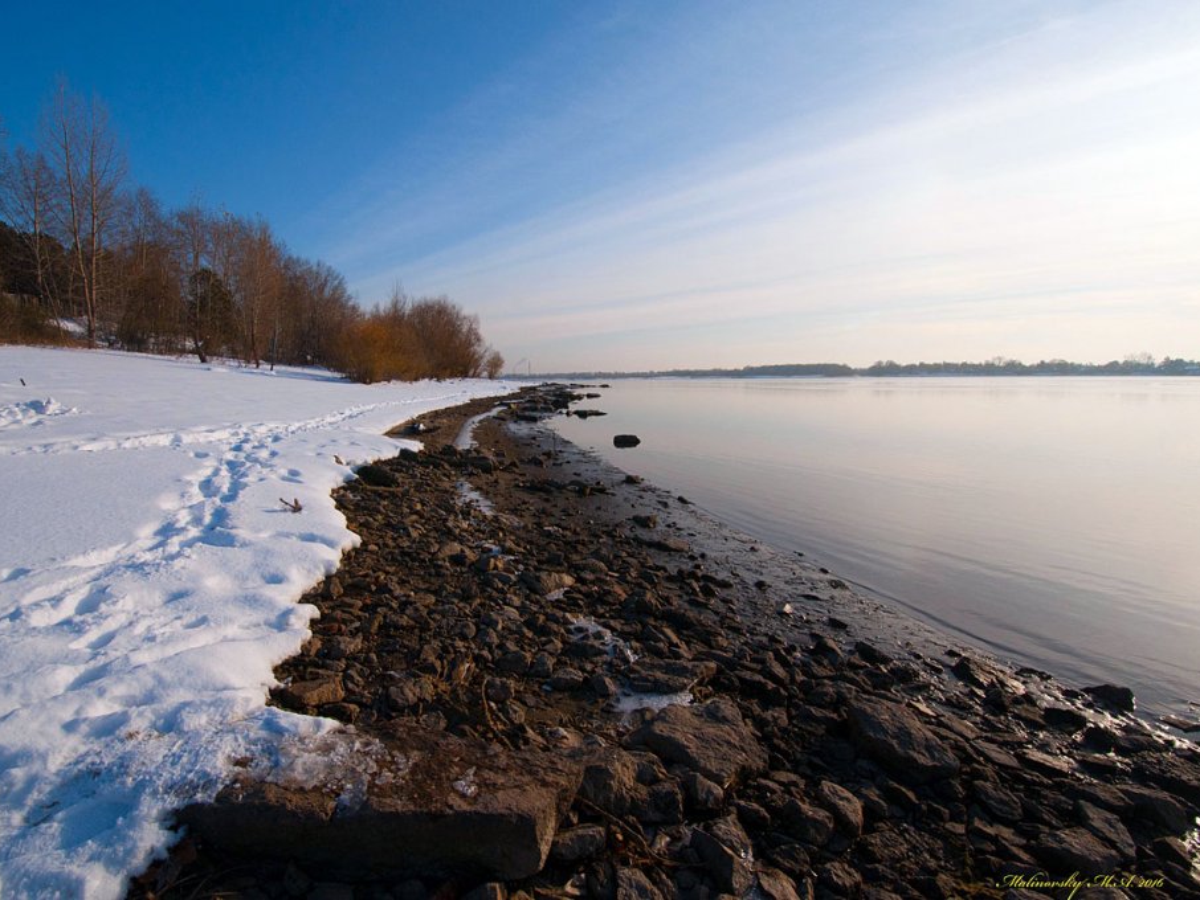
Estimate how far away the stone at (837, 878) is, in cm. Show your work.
Edge pixels: (817, 880), (862, 880)
Actual size ≈ 20.6 cm
Size in the image = 862 − 817 = 45 px
Focal length ≈ 540 px
Distance from the camera = focal length × actual size ÷ size in the image = 540 × 20.6 ÷ 45 = 247.2 cm
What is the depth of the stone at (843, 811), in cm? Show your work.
Edge pixels: (820, 781), (862, 830)
Actual size ≈ 34.4 cm
Size in the image = √((862 − 820)² + (830 − 781)²) = 65 px
Distance from the camera = focal length × actual size ÷ size in the image = 540 × 34.4 ÷ 65 = 285.8 cm
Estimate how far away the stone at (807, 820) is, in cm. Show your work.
Edge pixels: (782, 812), (833, 834)
Actual size ≈ 28.3 cm
Size in the image = √((833 − 782)² + (834 − 812)²) = 56 px
Distance from the camera = focal length × actual size ÷ size in the image = 540 × 28.3 ÷ 56 = 272.9 cm
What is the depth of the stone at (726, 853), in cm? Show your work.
Edge pixels: (704, 824), (751, 893)
Actual size ≈ 38.8 cm
Size in the image = √((751 − 704)² + (893 − 824)²) = 83 px
Distance from the camera = focal length × actual size ÷ size in the image = 540 × 38.8 ÷ 83 = 252.4 cm
